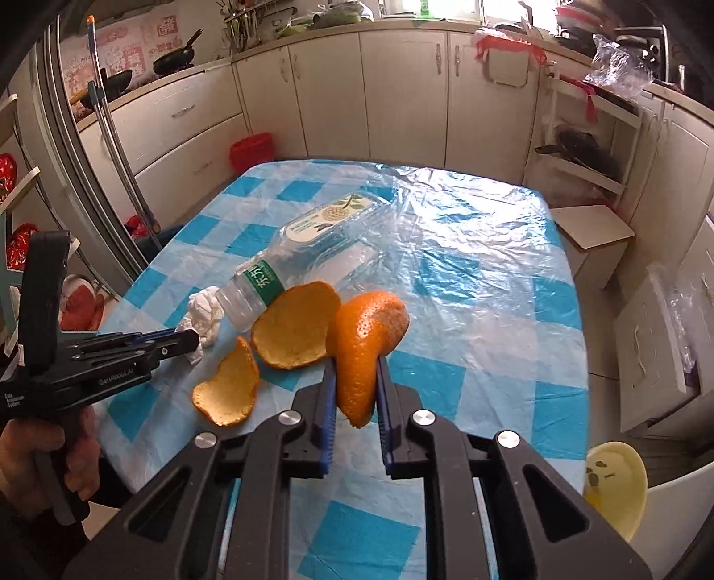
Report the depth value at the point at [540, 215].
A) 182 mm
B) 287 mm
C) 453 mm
B)

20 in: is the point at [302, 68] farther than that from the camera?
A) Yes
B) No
A)

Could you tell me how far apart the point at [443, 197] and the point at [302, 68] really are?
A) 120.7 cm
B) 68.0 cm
A)

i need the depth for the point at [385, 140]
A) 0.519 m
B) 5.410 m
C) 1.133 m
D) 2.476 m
C)

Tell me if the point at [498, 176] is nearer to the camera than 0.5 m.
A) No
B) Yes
A)

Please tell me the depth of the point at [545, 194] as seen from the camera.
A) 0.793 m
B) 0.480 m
A)

